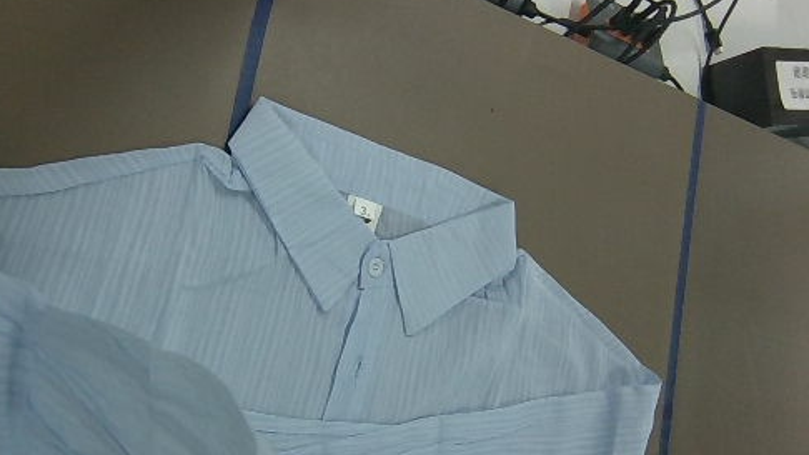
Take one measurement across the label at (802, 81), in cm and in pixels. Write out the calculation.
Actual size ≈ 5.0 cm
Edges: (802, 62), (802, 109)
Size in the image = 109 − 62 = 47 px
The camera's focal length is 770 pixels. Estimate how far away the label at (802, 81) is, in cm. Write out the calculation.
Depth = focal length × actual size / size in the image = 770 × 5.0 / 47 = 81.9 cm
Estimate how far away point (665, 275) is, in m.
0.636
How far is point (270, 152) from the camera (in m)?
0.472
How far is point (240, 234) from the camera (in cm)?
46.9
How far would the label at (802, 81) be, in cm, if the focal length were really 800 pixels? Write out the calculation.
Depth = focal length × actual size / size in the image = 800 × 5.0 / 47 = 85.1 cm
